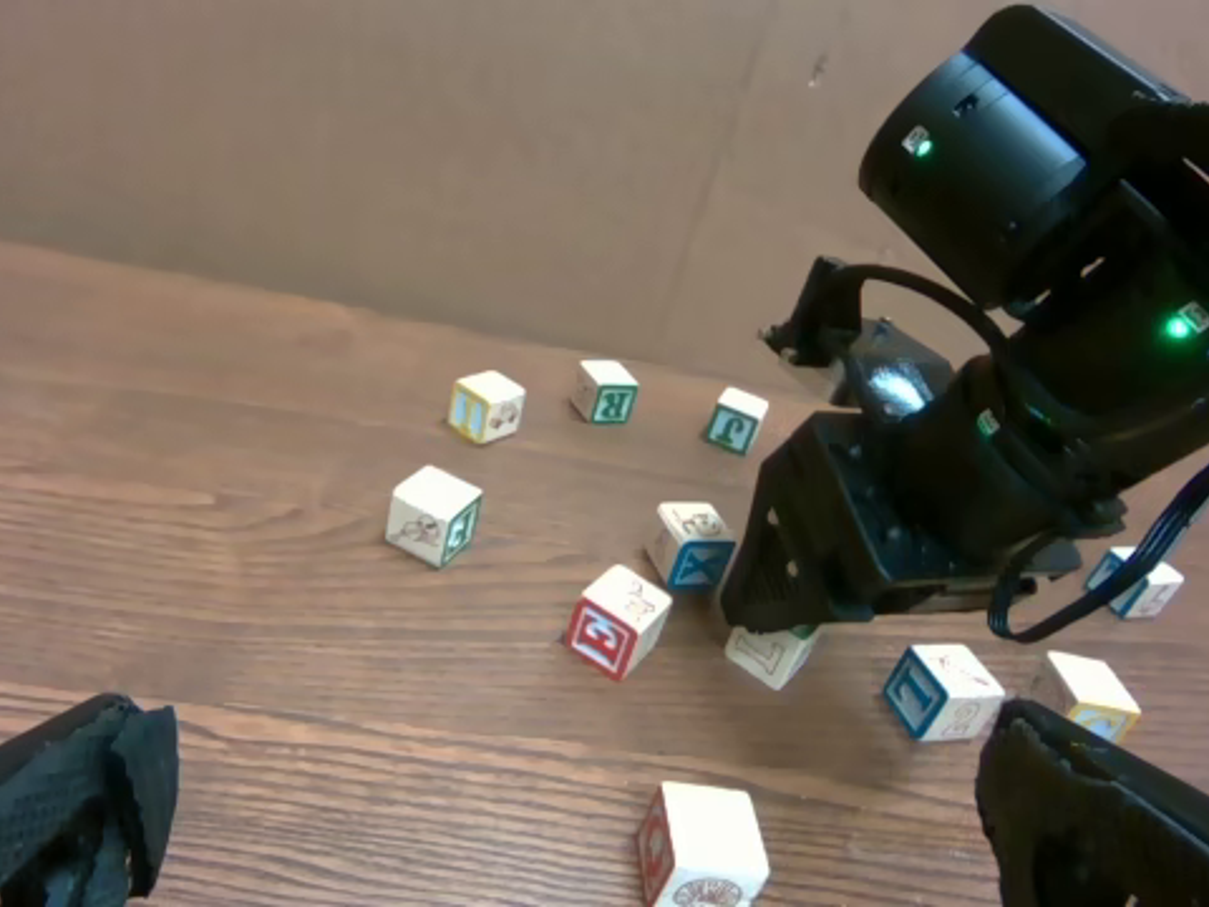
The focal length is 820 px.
Q1. how wide the pale wooden cube at (x=431, y=525) is?
A1. Approximately 0.039 m.

Q2. For a two-finger grasp, how wide is the yellow-faced cube at (x=487, y=394)?
A2. Approximately 0.040 m.

Q3. Please tell me the depth of the yellow-faced cube at (x=487, y=394) as seen from the camera.
A3. Approximately 0.461 m.

